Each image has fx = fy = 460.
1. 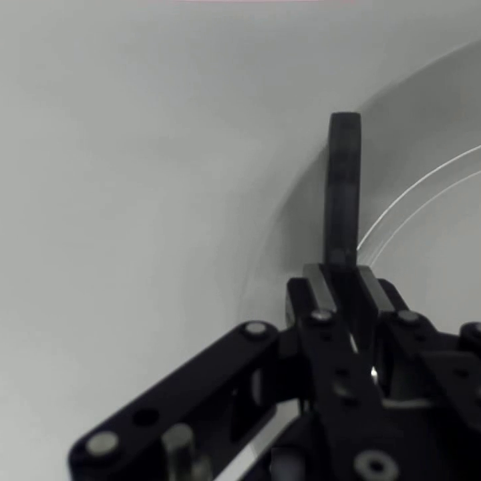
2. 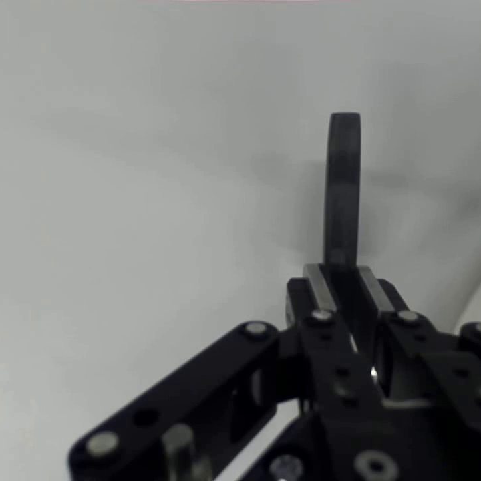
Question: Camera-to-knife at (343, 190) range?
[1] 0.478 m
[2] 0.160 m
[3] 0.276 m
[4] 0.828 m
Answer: 2

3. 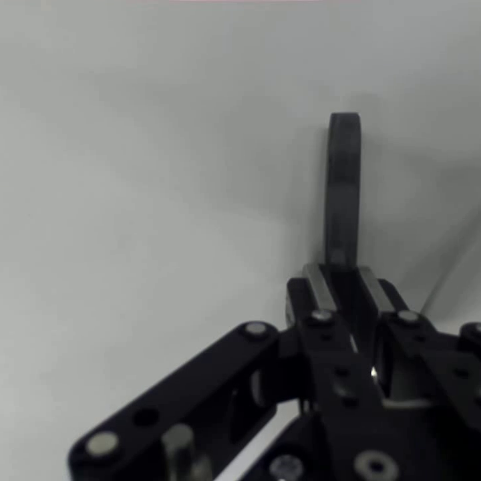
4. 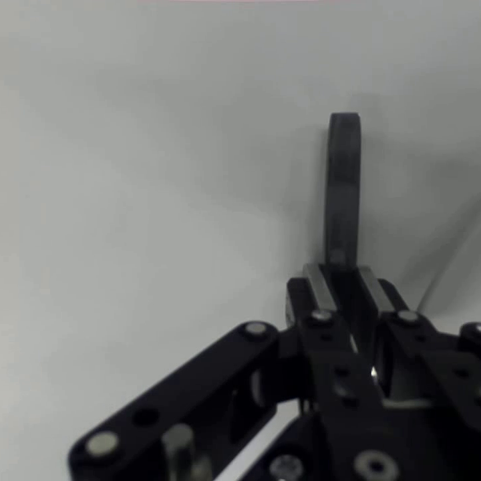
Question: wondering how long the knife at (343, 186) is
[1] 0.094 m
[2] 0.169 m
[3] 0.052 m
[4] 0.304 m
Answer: 3

